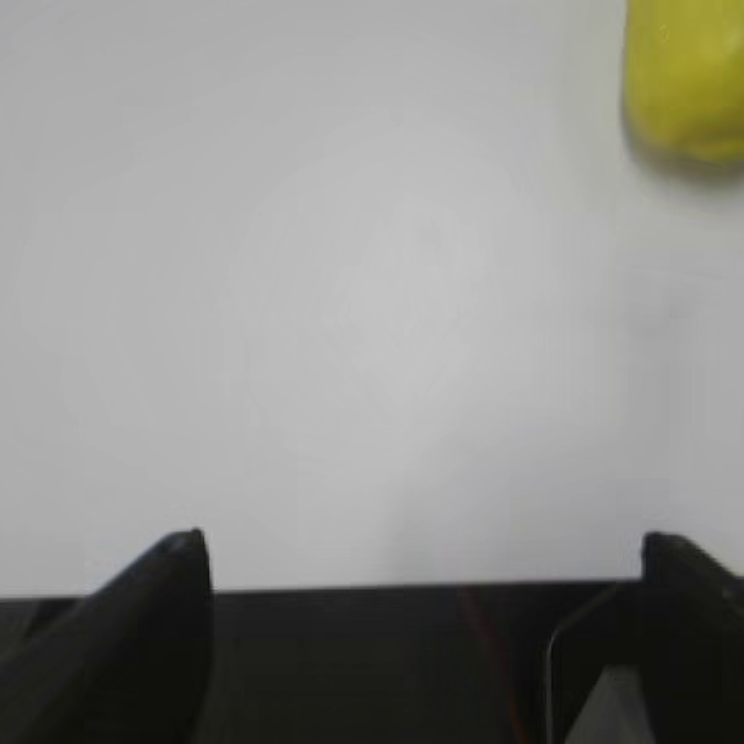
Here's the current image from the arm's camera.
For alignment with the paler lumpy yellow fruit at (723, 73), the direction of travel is right.
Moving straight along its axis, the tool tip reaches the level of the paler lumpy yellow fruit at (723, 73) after 5.6 in.
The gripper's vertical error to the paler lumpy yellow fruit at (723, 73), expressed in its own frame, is 2.8 in up.
